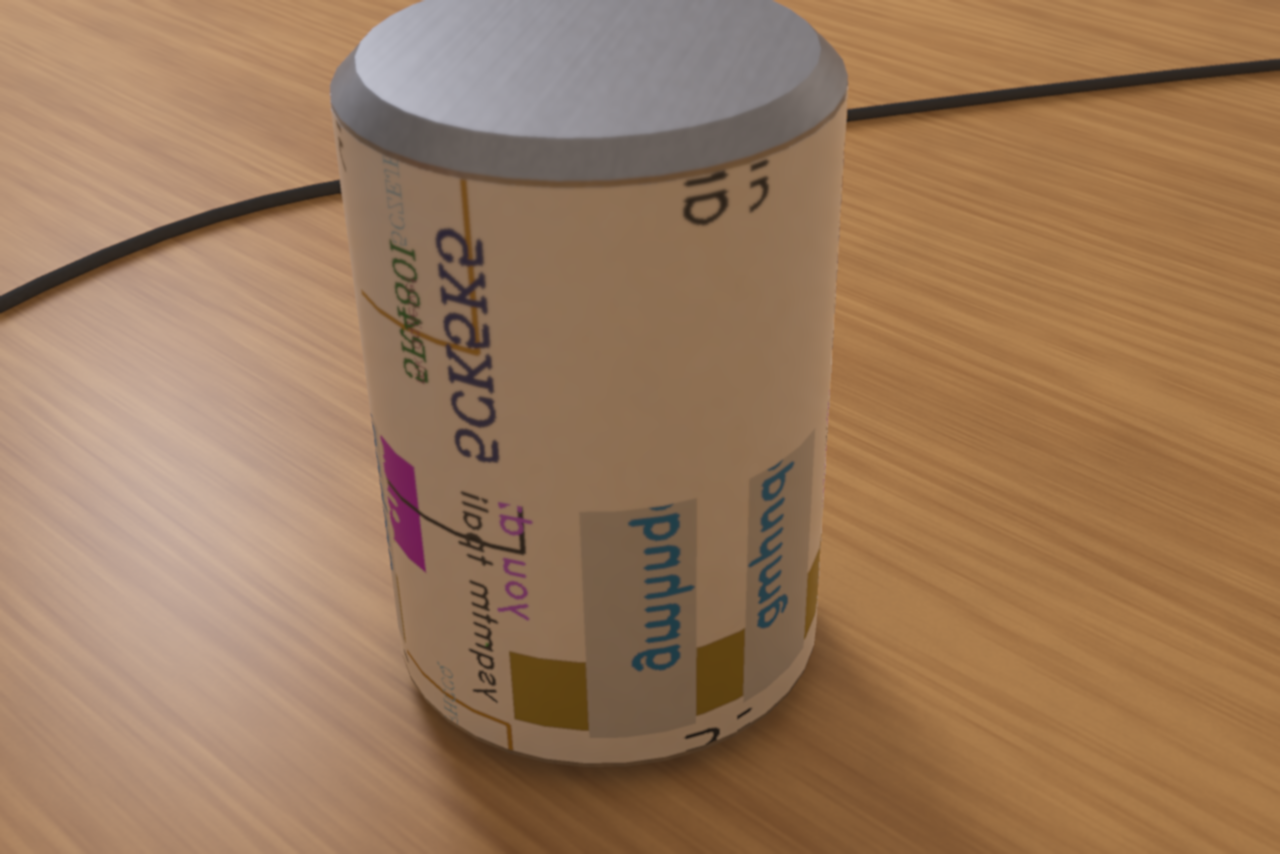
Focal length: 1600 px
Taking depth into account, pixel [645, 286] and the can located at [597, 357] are 1.2 centimetres apart.
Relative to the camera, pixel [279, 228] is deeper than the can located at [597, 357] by 21.4 centimetres.
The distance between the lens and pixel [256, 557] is 30.9 centimetres.
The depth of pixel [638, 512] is 22.8 centimetres.
